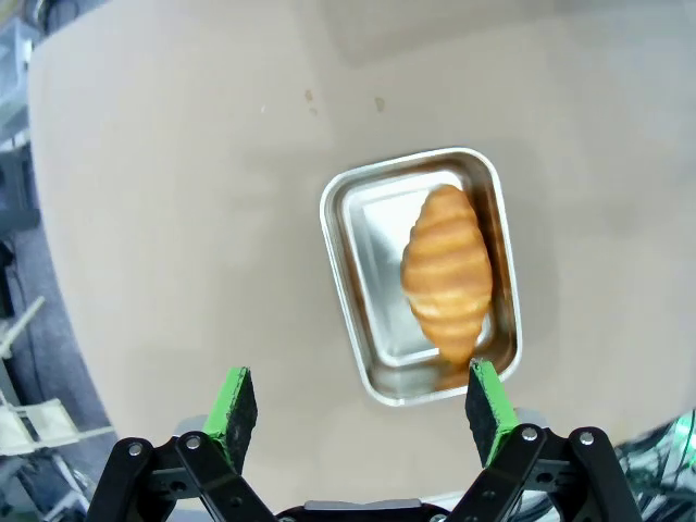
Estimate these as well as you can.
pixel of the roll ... <446, 273>
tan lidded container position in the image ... No tan lidded container visible
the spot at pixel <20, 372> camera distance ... 1374 millimeters
